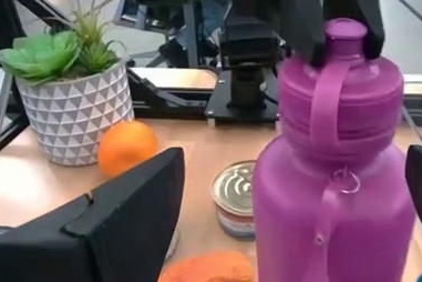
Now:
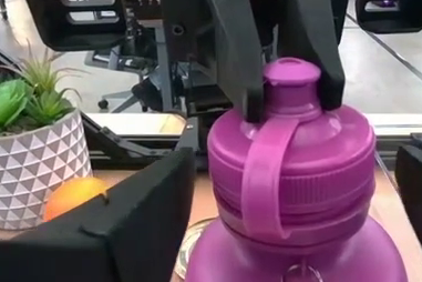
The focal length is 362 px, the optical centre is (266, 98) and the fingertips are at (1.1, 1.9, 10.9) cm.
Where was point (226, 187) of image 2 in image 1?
[296, 111]
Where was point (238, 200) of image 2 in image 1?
[307, 119]
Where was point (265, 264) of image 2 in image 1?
[317, 168]
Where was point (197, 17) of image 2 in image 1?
out of view
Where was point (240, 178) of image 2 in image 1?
[309, 104]
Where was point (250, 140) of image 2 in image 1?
[313, 79]
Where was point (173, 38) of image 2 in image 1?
out of view
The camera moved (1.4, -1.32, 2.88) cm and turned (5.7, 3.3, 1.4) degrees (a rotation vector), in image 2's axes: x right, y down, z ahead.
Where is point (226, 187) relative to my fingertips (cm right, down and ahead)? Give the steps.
Match in image 1: (296, 111)
Lens distortion: small
Corrected for the turn = (296, 111) rotated by (-5.7, -3.3, -1.4) degrees = (276, 147)
Disparity in x = 276 - 226 = 50 px
Pixels from centre = 276 - 266 = 10 px
Depth = (focal length * move right - pixels from centre * move ahead) / disparity = (362 * 1.4 - 10 * 2.88) / 50 = (506.8 - 28.8) / 50 = 478 / 50 = 9.6 cm
Right of the camera = (x - centre x) * depth / focal length = (226 - 266) * 9.6 / 362 = -1.1 cm
Down from the camera = (y - centre y) * depth / focal length = (187 - 98) * 9.6 / 362 = 2.4 cm
Offset = (right, down, depth) - fingertips = (-1.1, 2.4, 9.6) - (1.1, 1.9, 10.9) = (-2.2, 0.5, -1.3) cm
Is that point where the fingertips would close? maybe
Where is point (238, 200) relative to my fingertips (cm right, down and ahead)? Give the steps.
Match in image 1: (307, 119)
Lens distortion: small
Corrected for the turn = (307, 119) rotated by (-5.7, -3.3, -1.4) degrees = (287, 155)
Disparity in x = 287 - 238 = 49 px
Pixels from centre = 287 - 266 = 21 px
Depth = (focal length * move right - pixels from centre * move ahead) / disparity = (362 * 1.4 - 21 * 2.88) / 49 = (506.8 - 60.48) / 49 = 446.32 / 49 = 9.1 cm
Right of the camera = (x - centre x) * depth / focal length = (238 - 266) * 9.1 / 362 = -0.7 cm
Down from the camera = (y - centre y) * depth / focal length = (200 - 98) * 9.1 / 362 = 2.6 cm
Offset = (right, down, depth) - fingertips = (-0.7, 2.6, 9.1) - (1.1, 1.9, 10.9) = (-1.8, 0.7, -1.8) cm
Is that point where the fingertips would close? yes
